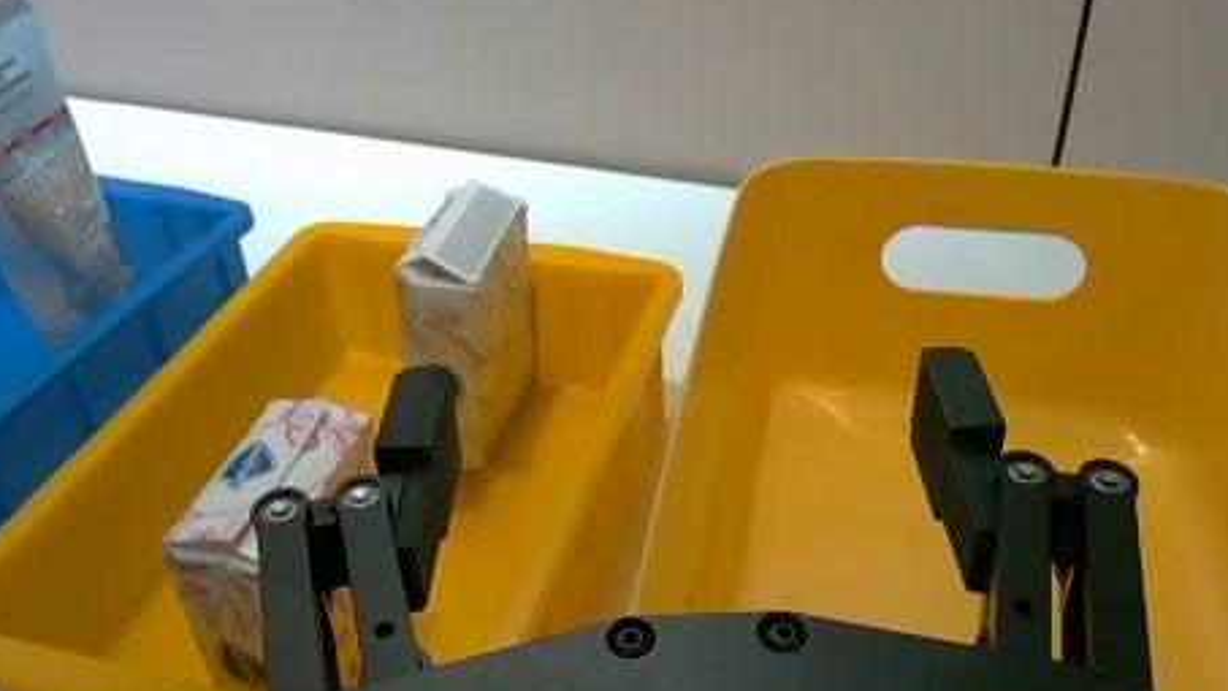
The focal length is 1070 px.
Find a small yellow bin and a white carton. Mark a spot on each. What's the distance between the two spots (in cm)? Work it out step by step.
Small yellow bin: at (58, 613), depth ≈ 35.5 cm
White carton: at (467, 307), depth ≈ 39.5 cm
Difference across the image ≈ 16.6 cm
Depth difference = 39.5 - 35.5 = 4.0 cm
Distance = sqrt(difference across the image^2 + depth difference^2) = sqrt(16.6^2 + 4.0^2) = 17.1 cm
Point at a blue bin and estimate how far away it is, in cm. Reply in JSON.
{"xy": [23, 402], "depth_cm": 39.8}
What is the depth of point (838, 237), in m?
0.448
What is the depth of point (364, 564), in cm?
14.8
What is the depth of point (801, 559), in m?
0.413
